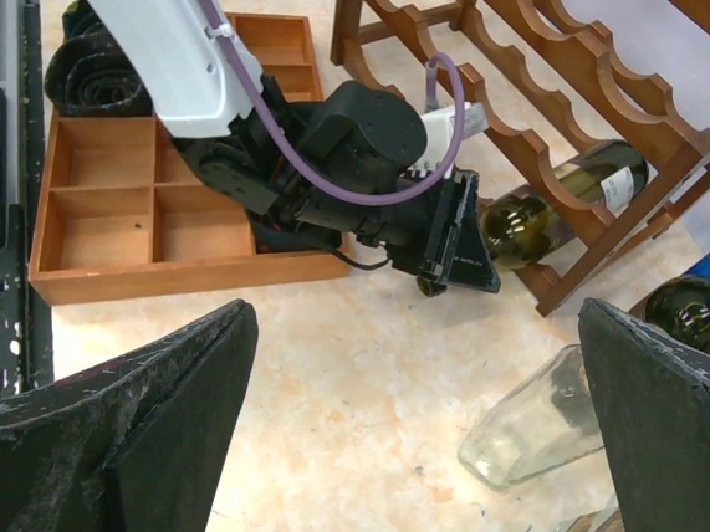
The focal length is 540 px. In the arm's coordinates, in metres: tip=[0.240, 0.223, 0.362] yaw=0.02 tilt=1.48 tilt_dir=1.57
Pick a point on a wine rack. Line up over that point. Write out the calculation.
Wine rack: at (683, 149)
Going straight down, the gripper lands at: (310, 505)
Error right in the picture ≈ 0.214 m
Error up in the picture ≈ 0.199 m
Picture right, in the arm's axes = (cos(yaw), sin(yaw)) = (cos(0.02), sin(0.02)) = (1.000, 0.020)
Picture up, in the arm's axes = (-sin(yaw), cos(yaw)) = (-0.020, 1.000)
Move = error right × picture right + error up × picture up = 0.214 × (1.000, 0.020) + 0.199 × (-0.020, 1.000) = (0.210, 0.203) m
New position = tip + move = (0.240, 0.223) + (0.210, 0.203) = (0.450, 0.426) m
Distance to move = √(0.210² + 0.203²) = 0.292 m
Lined up before moving (within 0.02 m)? 0.292 ≥ 0.02, so no
